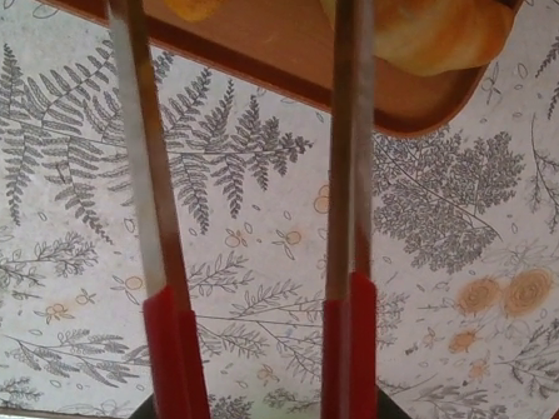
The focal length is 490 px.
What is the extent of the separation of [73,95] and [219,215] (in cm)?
8.8

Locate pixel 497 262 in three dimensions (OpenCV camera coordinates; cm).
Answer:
(14.1, 3.4, 32.0)

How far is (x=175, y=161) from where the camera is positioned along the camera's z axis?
0.229m

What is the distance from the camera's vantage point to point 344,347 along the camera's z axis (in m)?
0.076

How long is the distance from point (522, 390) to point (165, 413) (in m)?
0.402

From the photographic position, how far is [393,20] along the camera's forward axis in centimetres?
19.1

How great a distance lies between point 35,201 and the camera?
0.711 feet

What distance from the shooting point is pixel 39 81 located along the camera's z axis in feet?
0.651

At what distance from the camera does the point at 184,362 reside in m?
0.072

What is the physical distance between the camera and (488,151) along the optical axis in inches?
11.06

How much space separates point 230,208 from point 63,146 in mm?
83

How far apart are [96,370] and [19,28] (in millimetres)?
178

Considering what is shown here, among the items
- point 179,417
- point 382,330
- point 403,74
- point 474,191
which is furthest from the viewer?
point 382,330

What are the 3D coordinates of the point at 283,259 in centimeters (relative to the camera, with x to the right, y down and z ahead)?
(0.2, 2.8, 27.0)

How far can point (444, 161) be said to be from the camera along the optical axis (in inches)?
10.82

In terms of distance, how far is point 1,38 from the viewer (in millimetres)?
189

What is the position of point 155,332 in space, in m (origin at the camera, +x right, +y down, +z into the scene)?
(-0.019, 0.019, 0.074)

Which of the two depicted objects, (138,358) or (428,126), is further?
(138,358)

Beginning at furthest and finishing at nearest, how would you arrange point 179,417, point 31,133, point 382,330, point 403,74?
point 382,330
point 403,74
point 31,133
point 179,417

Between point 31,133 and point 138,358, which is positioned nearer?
point 31,133

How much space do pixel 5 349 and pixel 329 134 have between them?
0.657 ft

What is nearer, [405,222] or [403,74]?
[403,74]

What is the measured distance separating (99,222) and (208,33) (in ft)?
0.328
